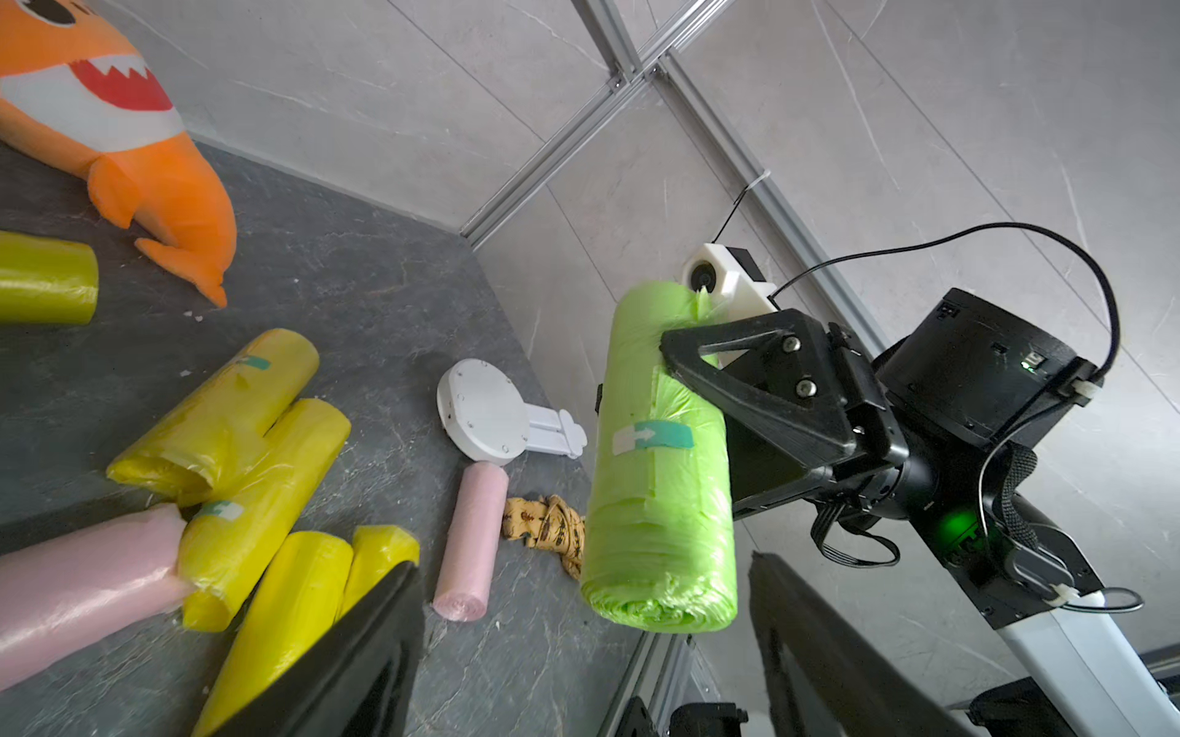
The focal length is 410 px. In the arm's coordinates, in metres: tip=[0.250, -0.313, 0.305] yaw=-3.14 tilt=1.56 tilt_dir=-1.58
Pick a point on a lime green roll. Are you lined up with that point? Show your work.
Lime green roll: pixel (661, 566)
Where the gripper would land if lowered straight down: below the picture
Gap right in the picture ≈ 0.016 m
Gap up in the picture ≈ 0.008 m
Picture right, in the arm's axes = (cos(yaw), sin(yaw)) = (cos(-3.14), sin(-3.14)) = (-1.000, -0.002)
Picture up, in the arm's axes = (-sin(yaw), cos(yaw)) = (0.002, -1.000)
Move = gap right · picture right + gap up · picture up = 0.016 · (-1.000, -0.002) + 0.008 · (0.002, -1.000) = (-0.016, -0.008) m
Goal = tip + move = (0.250, -0.313) + (-0.016, -0.008) = (0.234, -0.321) m
Distance to move = √((-0.016)² + (-0.008)²) = 0.018 m
Lined up (within 0.02 m)? 0.018 < 0.02, so yes
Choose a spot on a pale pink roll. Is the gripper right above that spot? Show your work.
Pale pink roll: pixel (473, 538)
Where the gripper would land if lowered straight down: below the picture
Gap right in the picture ≈ 0.112 m
Gap up in the picture ≈ 0.213 m
Picture right, in the arm's axes = (cos(yaw), sin(yaw)) = (cos(-3.14), sin(-3.14)) = (-1.000, -0.002)
Picture up, in the arm's axes = (-sin(yaw), cos(yaw)) = (0.002, -1.000)
Move = gap right · picture right + gap up · picture up = 0.112 · (-1.000, -0.002) + 0.213 · (0.002, -1.000) = (-0.112, -0.213) m
Goal = tip + move = (0.250, -0.313) + (-0.112, -0.213) = (0.138, -0.526) m
Distance to move = √((-0.112)² + (-0.213)²) = 0.241 m
Lined up (within 0.02 m)? 0.241 ≥ 0.02, so no
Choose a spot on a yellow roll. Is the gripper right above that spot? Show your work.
Yellow roll: pixel (235, 533)
Where the gripper would land if lowered straight down: below the picture
Gap right in the picture ≈ -0.051 m
Gap up in the picture ≈ 0.109 m
Picture right, in the arm's axes = (cos(yaw), sin(yaw)) = (cos(-3.14), sin(-3.14)) = (-1.000, -0.002)
Picture up, in the arm's axes = (-sin(yaw), cos(yaw)) = (0.002, -1.000)
Move = gap right · picture right + gap up · picture up = -0.051 · (-1.000, -0.002) + 0.109 · (0.002, -1.000) = (0.051, -0.109) m
Goal = tip + move = (0.250, -0.313) + (0.051, -0.109) = (0.301, -0.422) m
Distance to move = √(0.051² + (-0.109)²) = 0.120 m
Lined up (within 0.02 m)? 0.120 ≥ 0.02, so no
